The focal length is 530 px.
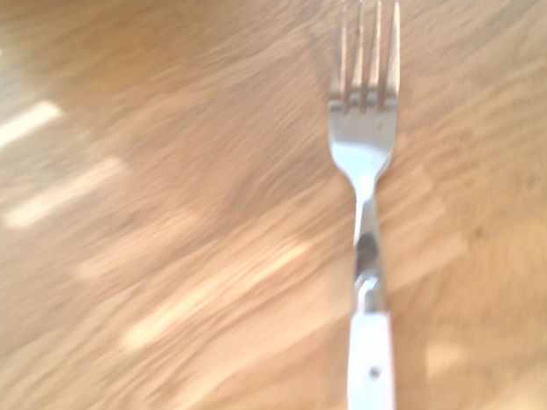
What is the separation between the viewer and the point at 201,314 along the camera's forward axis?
198 mm

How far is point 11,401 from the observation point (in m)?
0.194

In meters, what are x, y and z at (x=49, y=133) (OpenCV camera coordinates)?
(-0.084, -0.027, 0.203)

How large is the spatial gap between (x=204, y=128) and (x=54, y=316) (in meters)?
0.089

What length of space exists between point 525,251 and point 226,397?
0.123 m

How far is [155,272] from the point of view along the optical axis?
199 millimetres

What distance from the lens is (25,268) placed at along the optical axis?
0.651 ft

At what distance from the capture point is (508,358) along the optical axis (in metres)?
0.197

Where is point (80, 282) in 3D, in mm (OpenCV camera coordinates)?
(-71, 29, 198)

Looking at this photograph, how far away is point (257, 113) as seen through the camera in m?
0.205

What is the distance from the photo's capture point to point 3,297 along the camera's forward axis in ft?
0.648

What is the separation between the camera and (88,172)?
0.202 metres

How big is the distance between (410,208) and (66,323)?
0.134 m

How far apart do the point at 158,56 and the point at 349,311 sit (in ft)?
0.397

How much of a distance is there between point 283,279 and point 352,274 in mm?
26

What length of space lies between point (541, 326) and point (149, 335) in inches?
5.66

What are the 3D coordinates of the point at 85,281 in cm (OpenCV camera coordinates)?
(-6.9, 2.8, 19.8)

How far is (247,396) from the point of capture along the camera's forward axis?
0.195 meters
